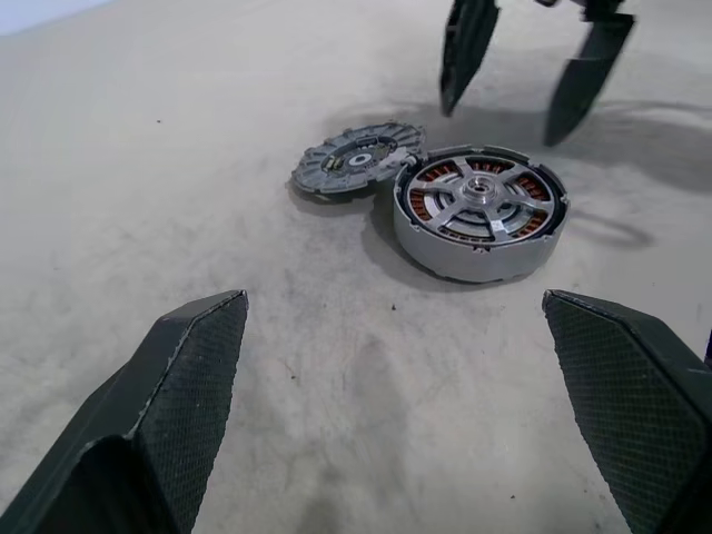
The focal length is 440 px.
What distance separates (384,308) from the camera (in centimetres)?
21.5

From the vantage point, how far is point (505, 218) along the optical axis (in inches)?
8.54

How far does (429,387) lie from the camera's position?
0.601ft

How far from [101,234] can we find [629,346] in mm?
284

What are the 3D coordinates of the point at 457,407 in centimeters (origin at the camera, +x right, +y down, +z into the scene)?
(4.1, 5.6, 17.5)

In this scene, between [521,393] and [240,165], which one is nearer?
[521,393]

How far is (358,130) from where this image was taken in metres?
0.310

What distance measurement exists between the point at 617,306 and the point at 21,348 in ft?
0.828

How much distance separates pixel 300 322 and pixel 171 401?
0.480ft

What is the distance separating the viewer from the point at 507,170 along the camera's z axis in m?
0.239

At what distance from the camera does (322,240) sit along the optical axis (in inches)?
9.87

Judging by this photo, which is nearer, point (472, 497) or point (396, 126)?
point (472, 497)

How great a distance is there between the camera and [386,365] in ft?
0.631

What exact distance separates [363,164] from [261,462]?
18.7cm

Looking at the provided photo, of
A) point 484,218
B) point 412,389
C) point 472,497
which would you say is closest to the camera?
point 472,497

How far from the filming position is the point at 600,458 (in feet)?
0.267

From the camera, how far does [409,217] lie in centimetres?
22.6

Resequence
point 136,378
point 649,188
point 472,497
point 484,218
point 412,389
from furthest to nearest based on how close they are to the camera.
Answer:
point 649,188 > point 484,218 > point 412,389 > point 472,497 > point 136,378

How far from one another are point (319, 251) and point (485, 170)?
0.103 meters

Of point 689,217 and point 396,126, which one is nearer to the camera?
point 689,217

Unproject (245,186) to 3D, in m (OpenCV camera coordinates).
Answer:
(-0.075, -0.056, 0.292)

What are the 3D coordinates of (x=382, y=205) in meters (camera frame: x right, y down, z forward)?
(0.016, -0.040, 0.270)
